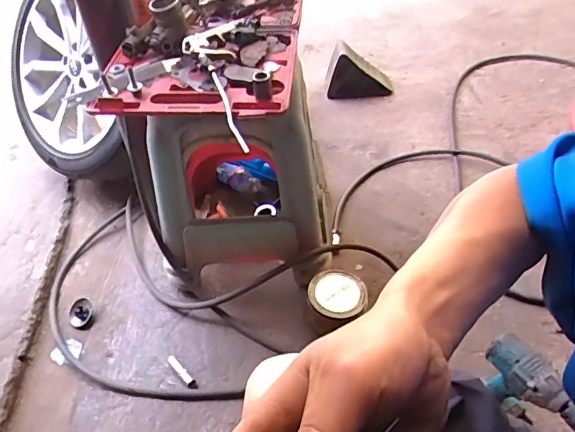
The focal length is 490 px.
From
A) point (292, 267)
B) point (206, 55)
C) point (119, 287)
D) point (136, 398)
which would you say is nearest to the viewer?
point (206, 55)

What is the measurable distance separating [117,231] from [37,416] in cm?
55.6

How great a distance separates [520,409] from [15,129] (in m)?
1.77

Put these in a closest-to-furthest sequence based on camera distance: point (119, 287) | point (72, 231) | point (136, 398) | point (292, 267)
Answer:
point (136, 398) < point (292, 267) < point (119, 287) < point (72, 231)

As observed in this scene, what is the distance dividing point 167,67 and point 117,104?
0.14 m

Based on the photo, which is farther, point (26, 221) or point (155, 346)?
point (26, 221)

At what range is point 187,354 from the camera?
108.2cm

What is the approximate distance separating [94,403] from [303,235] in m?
0.58

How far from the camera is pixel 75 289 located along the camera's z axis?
1336 mm

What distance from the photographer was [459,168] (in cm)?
150.2

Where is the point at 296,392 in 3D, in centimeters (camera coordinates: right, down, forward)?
(0.4, 8.3, 23.1)

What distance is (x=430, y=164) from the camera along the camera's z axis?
1.50m

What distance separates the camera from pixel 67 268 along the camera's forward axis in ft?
4.55

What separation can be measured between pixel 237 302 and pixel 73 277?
0.51 metres

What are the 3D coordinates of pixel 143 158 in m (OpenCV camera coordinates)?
(-0.311, -0.124, 1.063)

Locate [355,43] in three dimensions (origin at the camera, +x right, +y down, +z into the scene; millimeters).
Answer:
(292, -740, 2106)

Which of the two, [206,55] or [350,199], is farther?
[350,199]

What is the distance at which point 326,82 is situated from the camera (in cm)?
184.4

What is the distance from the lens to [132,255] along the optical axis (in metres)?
1.35

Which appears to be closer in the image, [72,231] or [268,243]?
[268,243]

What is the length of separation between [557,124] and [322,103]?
792mm

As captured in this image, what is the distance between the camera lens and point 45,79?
150.3cm

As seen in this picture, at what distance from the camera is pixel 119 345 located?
3.803 feet
